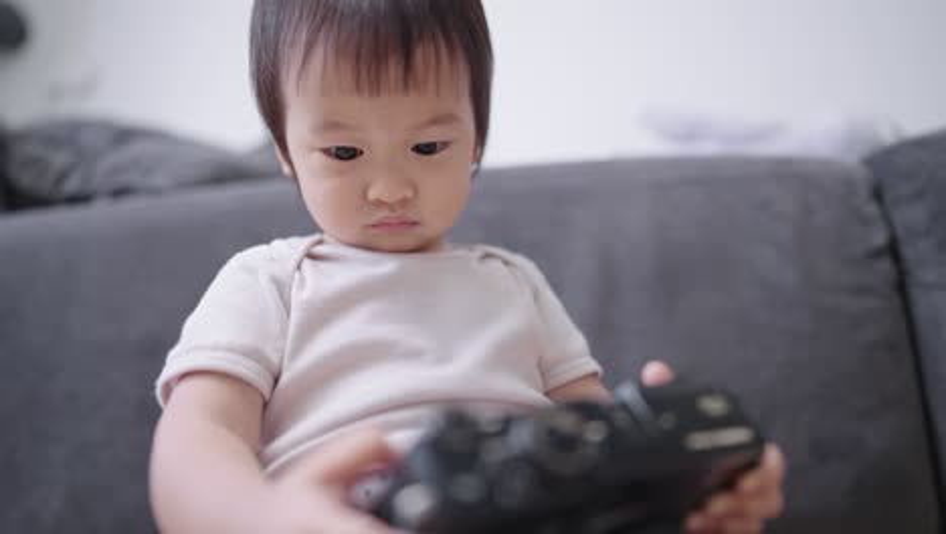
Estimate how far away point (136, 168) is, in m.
1.012
